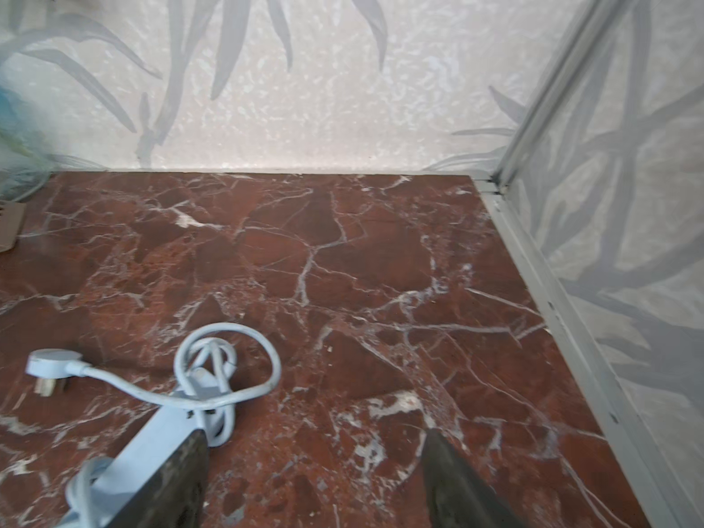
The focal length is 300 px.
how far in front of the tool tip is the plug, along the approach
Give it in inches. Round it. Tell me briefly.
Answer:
Estimated 6 inches.
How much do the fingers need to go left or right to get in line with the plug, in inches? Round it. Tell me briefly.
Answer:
9 inches left, approximately.
